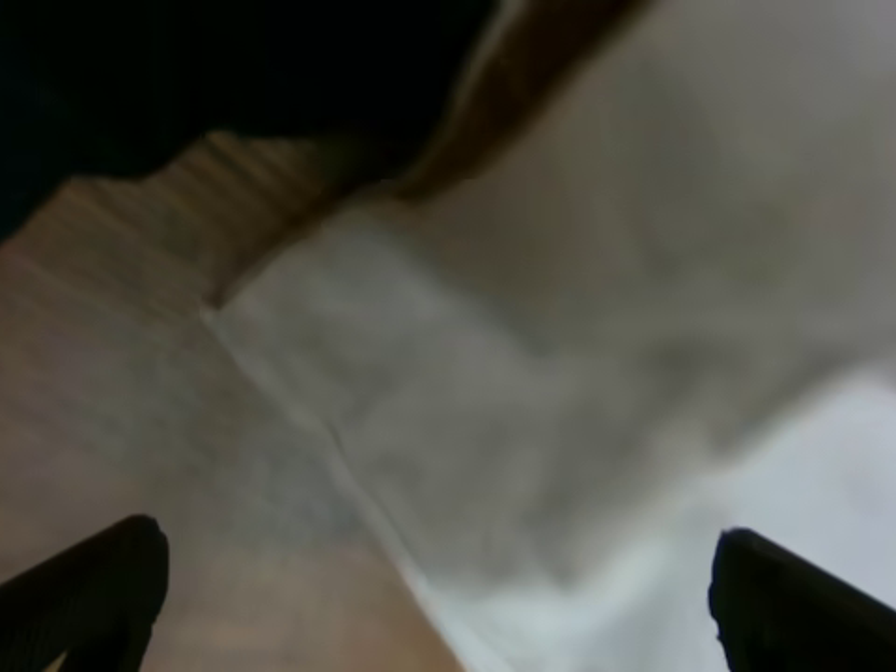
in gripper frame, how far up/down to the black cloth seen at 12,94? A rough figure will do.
0.06 meters up.

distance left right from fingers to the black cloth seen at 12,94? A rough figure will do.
0.08 meters to the left.

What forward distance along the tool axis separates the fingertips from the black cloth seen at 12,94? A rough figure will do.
0.04 meters.

